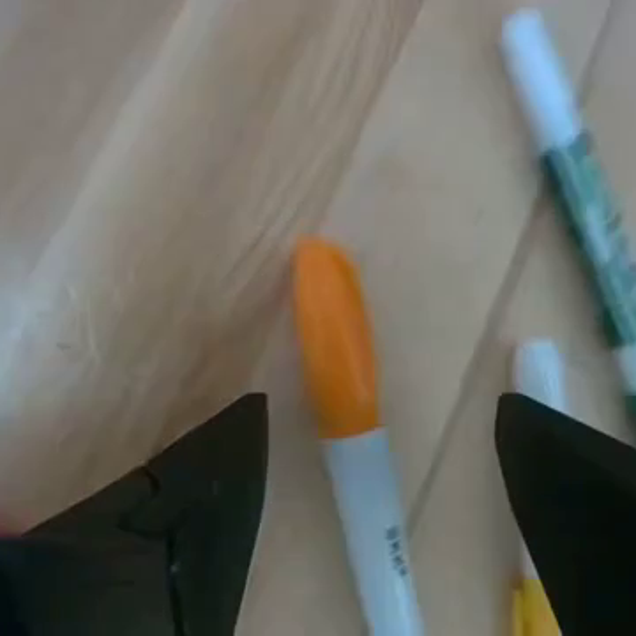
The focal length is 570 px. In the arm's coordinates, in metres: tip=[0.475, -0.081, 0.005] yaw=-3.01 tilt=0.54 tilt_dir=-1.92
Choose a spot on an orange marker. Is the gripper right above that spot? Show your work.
Orange marker: at (334, 329)
Spot straight below the gripper: (381, 422)
Offset right in the picture ≈ -0.011 m
Offset up in the picture ≈ 0.019 m
Picture right, in the arm's axes = (cos(yaw), sin(yaw)) = (cos(-3.01), sin(-3.01)) = (-0.991, -0.131)
Picture up, in the arm's axes = (-sin(yaw), cos(yaw)) = (0.131, -0.991)
Move = offset right × picture right + offset up × picture up = -0.011 × (-0.991, -0.131) + 0.019 × (0.131, -0.991) = (0.013, -0.017) m
New position = tip + move = (0.475, -0.081) + (0.013, -0.017) = (0.488, -0.098) m
Length of the move = √(0.013² + (-0.017)²) = 0.021 m
Lined up (within 0.02 m)? 0.021 ≥ 0.02, so no
